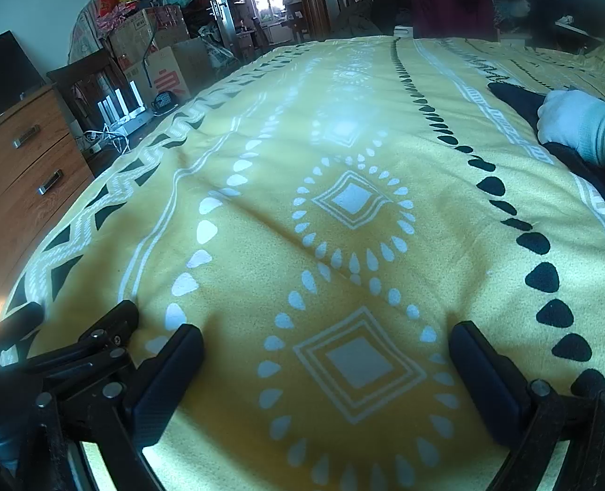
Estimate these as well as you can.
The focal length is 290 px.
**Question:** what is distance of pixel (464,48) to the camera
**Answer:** Close to 60.9 centimeters.

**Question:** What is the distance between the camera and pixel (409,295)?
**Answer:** Pixel (409,295) sits about 12.1 centimeters away.

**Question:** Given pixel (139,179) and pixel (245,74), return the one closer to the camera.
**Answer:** It's pixel (139,179).

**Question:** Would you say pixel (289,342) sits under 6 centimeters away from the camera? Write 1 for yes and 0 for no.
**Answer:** 0

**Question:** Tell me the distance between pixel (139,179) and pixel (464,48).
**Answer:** Roughly 92.9 centimeters in a straight line.

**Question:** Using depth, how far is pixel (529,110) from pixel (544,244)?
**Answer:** Best guess: 27.2 centimeters.

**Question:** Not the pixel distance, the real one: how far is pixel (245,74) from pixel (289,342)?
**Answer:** It's about 64.5 centimeters.

